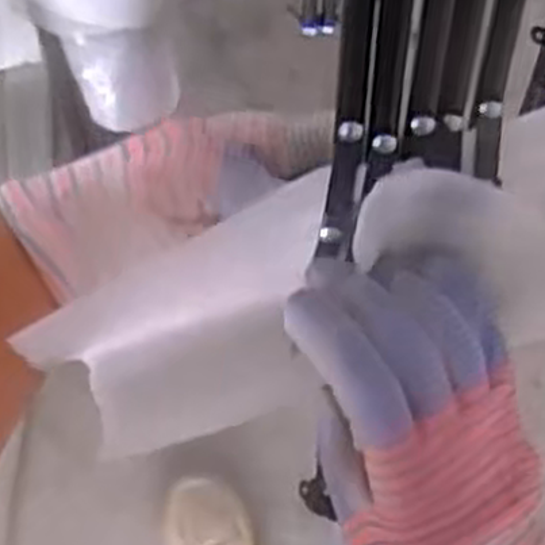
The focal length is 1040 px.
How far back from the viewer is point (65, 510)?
128.5cm

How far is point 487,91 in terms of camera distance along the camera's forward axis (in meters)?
0.360

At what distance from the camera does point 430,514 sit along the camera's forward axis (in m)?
0.363

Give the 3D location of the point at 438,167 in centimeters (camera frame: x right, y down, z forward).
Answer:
(5.8, -3.6, 36.4)

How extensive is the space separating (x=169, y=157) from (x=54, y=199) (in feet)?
0.145

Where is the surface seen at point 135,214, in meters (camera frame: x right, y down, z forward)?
(-0.047, -0.019, 0.378)

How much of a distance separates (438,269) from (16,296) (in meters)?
0.150

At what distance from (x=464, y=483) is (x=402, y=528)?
28 millimetres

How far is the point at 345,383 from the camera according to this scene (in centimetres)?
35.3

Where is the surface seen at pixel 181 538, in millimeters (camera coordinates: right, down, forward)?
(-104, 303, 1183)

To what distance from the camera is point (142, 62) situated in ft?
1.618

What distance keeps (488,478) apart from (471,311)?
0.203 ft

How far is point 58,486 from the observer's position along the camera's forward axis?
127.8 centimetres

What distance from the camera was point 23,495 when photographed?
1.257 meters

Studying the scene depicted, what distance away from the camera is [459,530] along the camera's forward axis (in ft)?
1.206

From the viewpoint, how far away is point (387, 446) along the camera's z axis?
1.174 ft

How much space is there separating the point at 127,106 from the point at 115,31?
3.6 centimetres

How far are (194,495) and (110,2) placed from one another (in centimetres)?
83.1
